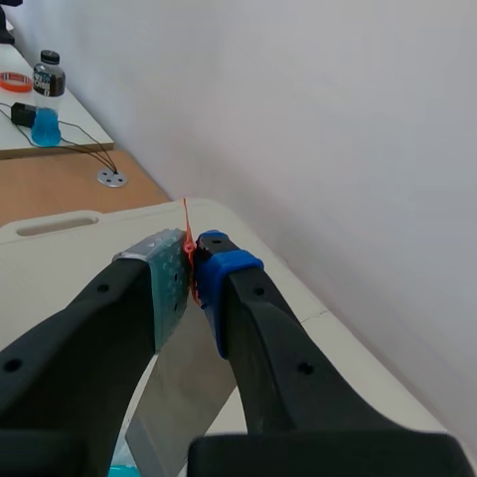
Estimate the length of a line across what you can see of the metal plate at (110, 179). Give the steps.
Physical size ≈ 7.5 cm
Edge pixels: (97, 174), (127, 182)
Apparent size = sqrt((127 - 97)^2 + (182 - 174)^2) = 31 px
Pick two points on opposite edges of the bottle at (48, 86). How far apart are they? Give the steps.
Physical size ≈ 22.8 cm
Edge pixels: (46, 146), (50, 51)
Apparent size = sqrt((50 - 46)^2 + (146 - 51)^2) = 95 px
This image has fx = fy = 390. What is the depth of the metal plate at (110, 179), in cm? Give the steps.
Distance from the camera = focal length * physical size / apparent size = 390 * 7.5 / 31 = 94.4 cm
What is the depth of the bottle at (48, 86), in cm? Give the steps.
Distance from the camera = focal length * physical size / apparent size = 390 * 22.8 / 95 = 93.6 cm
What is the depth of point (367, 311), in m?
0.662
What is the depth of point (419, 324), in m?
0.599
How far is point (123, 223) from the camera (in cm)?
53.8
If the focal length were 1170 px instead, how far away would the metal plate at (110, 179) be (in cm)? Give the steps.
Distance from the camera = focal length * physical size / apparent size = 1170 * 7.5 / 31 = 283.1 cm
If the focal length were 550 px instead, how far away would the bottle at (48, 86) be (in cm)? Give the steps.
Distance from the camera = focal length * physical size / apparent size = 550 * 22.8 / 95 = 132.0 cm
